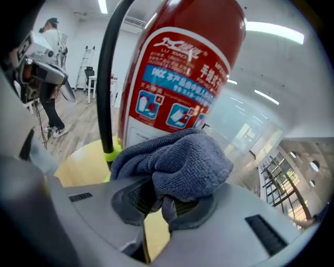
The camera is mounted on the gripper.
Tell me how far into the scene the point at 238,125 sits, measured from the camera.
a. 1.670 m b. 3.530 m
b. 3.530 m

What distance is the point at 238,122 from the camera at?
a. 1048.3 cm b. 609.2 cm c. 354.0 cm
c. 354.0 cm

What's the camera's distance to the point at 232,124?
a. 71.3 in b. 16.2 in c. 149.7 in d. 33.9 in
c. 149.7 in

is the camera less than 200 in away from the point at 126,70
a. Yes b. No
a. Yes

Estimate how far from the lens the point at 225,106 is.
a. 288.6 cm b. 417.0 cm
b. 417.0 cm

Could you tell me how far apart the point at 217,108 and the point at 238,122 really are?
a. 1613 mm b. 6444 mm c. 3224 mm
a. 1613 mm

